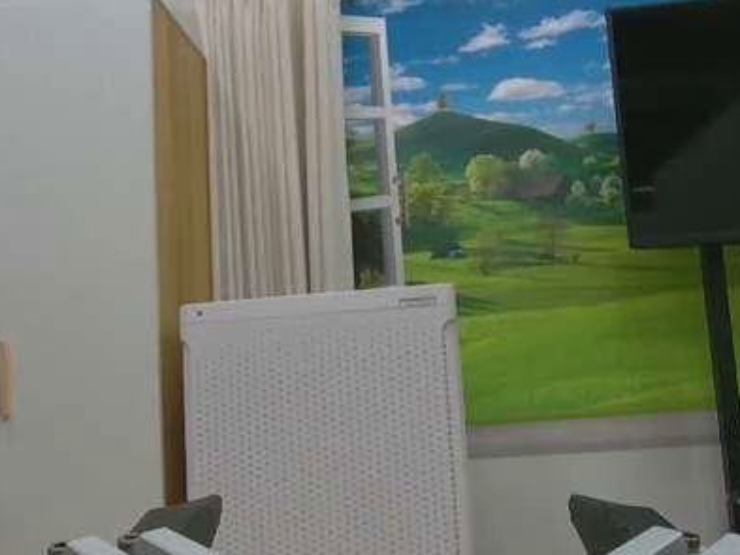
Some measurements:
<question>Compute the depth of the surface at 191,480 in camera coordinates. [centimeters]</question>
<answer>Roughly 144.3cm</answer>
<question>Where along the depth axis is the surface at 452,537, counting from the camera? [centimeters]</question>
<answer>Roughly 134.5cm</answer>
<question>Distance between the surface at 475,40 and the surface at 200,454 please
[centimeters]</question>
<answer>Roughly 130.5cm</answer>
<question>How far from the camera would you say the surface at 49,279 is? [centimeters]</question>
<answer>Roughly 155.5cm</answer>
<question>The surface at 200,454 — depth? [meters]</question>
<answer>Roughly 1.441m</answer>
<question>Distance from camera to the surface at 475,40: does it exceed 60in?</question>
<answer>Yes</answer>
